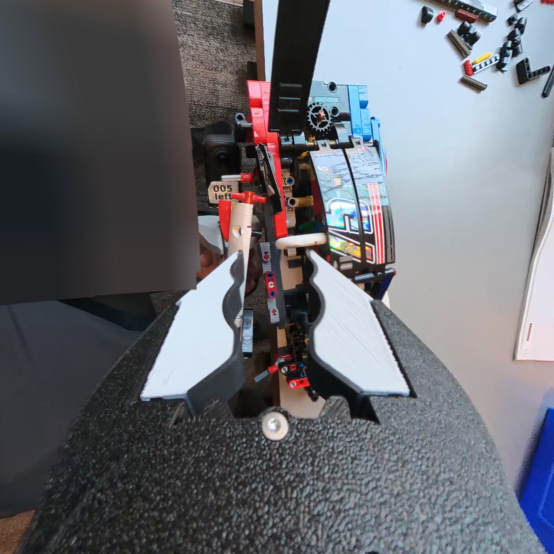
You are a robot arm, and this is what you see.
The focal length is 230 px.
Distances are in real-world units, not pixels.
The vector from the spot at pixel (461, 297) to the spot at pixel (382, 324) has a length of 0.260 meters.
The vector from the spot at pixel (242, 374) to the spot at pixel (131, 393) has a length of 0.032 meters.
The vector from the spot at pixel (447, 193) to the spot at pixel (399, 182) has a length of 0.062 meters.
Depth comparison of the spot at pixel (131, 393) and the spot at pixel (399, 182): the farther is the spot at pixel (399, 182).
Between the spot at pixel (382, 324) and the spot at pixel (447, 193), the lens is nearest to the spot at pixel (382, 324).
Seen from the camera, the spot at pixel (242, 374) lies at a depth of 0.079 meters.
